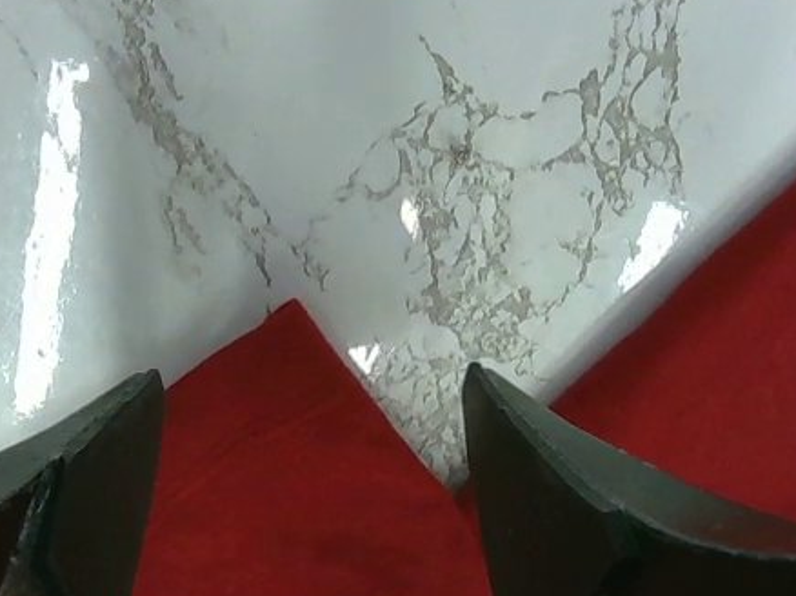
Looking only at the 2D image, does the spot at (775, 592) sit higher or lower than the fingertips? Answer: Lower.
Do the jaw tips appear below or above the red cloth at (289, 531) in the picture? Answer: Above.
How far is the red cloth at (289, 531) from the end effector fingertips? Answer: 1.9 in.
